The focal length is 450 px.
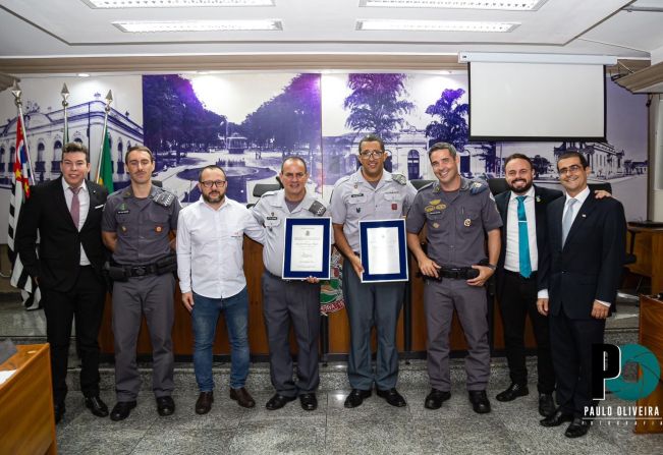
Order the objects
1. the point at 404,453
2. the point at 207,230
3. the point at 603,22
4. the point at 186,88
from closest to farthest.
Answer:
the point at 404,453
the point at 207,230
the point at 603,22
the point at 186,88

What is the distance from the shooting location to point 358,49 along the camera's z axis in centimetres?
528

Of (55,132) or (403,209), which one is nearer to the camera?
(403,209)

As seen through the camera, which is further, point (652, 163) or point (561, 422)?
point (652, 163)

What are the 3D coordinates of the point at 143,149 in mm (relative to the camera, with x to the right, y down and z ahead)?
(-1141, -475, 2709)

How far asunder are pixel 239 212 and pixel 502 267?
1.70 m

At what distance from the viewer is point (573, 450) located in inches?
91.2

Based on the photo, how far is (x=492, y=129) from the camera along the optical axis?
5.61 meters

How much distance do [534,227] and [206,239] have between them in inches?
79.1

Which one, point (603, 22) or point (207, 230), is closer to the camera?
point (207, 230)

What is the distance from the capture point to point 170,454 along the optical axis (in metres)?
2.34

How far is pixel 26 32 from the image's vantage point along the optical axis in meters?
4.60

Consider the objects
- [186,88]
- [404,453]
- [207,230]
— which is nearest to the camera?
[404,453]

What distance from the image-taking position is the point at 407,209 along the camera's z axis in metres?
2.89

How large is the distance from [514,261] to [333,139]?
3372 millimetres

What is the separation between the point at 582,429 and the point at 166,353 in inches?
96.2

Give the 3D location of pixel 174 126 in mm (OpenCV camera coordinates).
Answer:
(-1977, -1271, 5641)

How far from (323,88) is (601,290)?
415 centimetres

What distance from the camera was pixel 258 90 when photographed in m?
5.61

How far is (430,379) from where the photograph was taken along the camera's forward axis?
9.29ft

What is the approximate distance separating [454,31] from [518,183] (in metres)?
2.68

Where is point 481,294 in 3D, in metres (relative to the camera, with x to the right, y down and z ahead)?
(0.91, 0.41, 2.73)

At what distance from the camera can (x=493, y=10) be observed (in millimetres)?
4191
